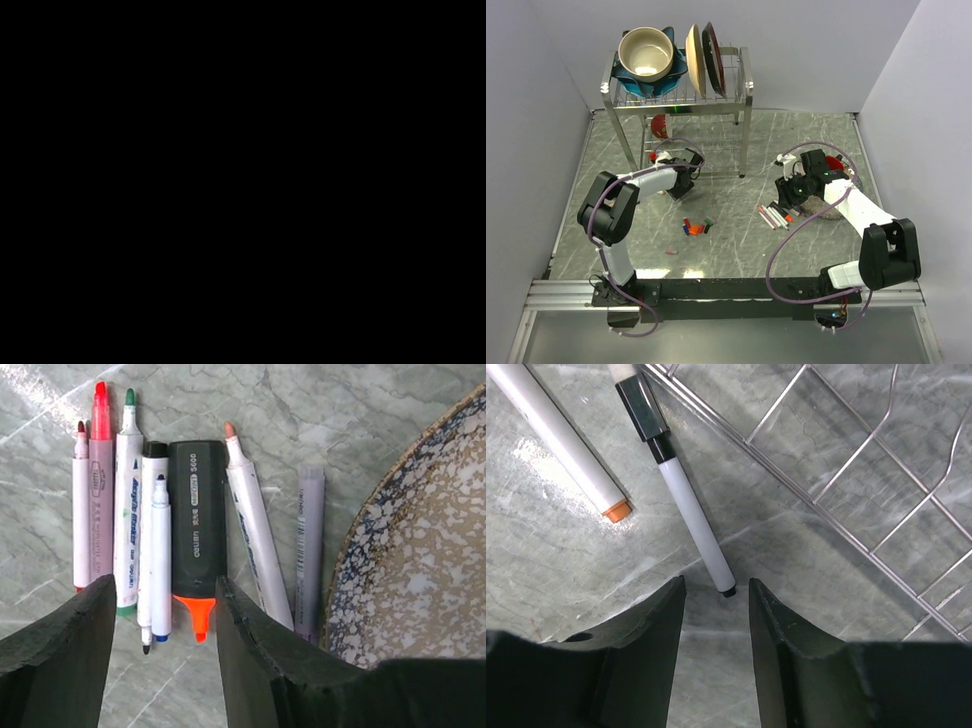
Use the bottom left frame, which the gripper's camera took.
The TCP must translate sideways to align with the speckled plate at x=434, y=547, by 0.12 m to the right.
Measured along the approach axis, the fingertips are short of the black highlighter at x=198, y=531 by 0.05 m.
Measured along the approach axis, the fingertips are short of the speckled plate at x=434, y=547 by 0.03 m.
